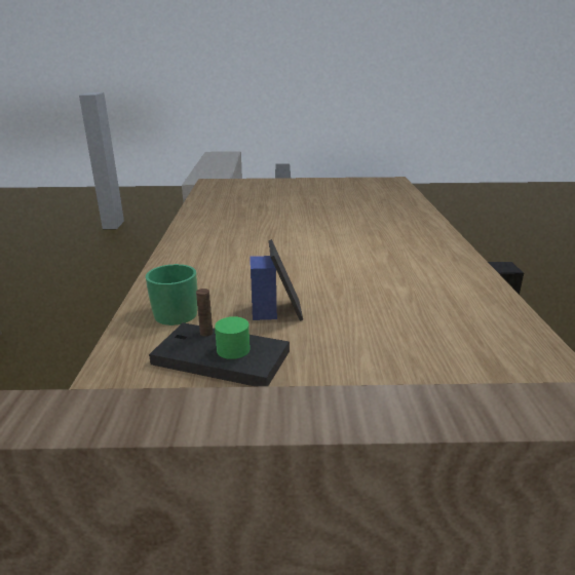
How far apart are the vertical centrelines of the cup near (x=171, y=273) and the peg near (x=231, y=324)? 177 mm
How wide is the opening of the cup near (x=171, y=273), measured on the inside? 72 mm
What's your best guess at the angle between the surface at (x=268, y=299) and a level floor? 90°
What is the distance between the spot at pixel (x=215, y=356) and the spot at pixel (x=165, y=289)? 153 mm
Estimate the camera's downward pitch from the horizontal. 26°
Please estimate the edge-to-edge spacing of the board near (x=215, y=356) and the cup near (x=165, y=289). 25 mm
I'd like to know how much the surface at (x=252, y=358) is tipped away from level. 1°
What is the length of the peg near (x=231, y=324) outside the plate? 41 mm
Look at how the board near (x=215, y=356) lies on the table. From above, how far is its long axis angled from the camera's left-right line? 19°
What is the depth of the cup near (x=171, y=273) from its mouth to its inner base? 73 mm
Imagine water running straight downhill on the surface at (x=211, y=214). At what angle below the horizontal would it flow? 0°
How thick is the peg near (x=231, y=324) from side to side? 47 mm
